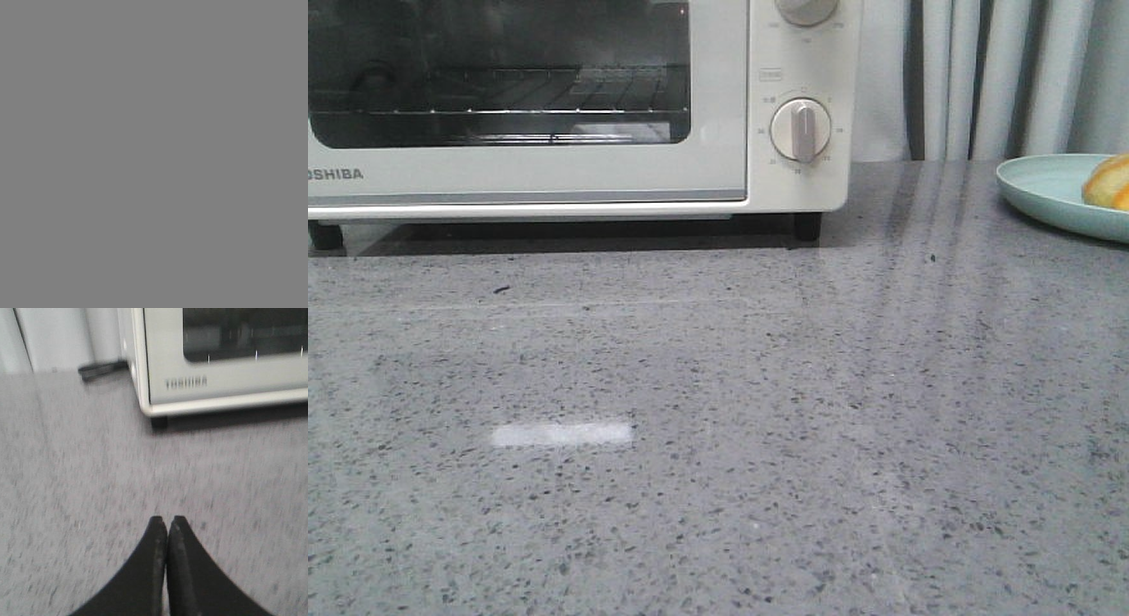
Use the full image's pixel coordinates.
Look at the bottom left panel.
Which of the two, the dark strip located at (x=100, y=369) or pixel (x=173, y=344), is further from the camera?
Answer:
the dark strip located at (x=100, y=369)
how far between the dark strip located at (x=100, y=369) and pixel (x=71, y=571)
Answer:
38.8 cm
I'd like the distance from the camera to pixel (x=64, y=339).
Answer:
54.7 cm
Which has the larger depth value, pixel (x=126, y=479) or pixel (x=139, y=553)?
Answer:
pixel (x=126, y=479)
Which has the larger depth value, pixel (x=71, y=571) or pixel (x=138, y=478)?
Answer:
pixel (x=138, y=478)
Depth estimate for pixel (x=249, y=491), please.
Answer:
23.7 cm
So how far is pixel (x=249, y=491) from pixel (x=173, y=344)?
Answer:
14.3 cm
